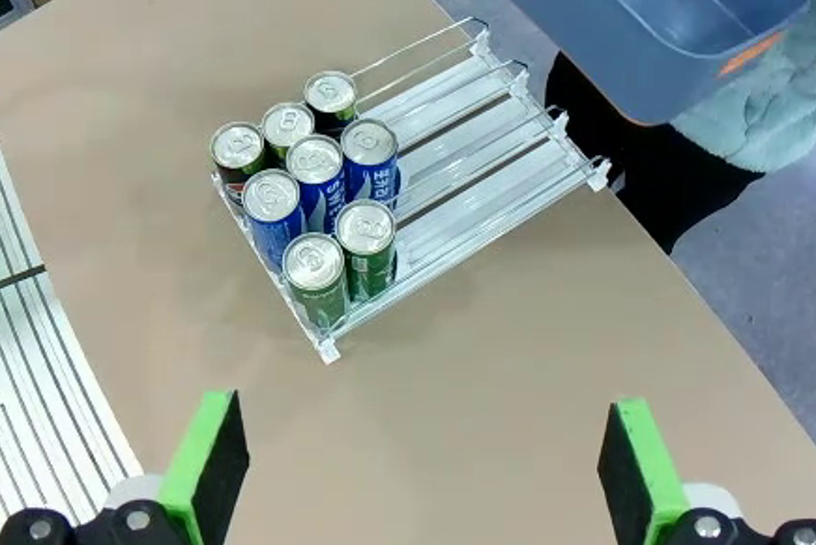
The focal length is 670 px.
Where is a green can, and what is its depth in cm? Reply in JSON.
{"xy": [365, 227], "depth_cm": 57.3}
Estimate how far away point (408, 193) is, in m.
0.742
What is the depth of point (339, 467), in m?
0.619
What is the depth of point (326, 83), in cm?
65.8
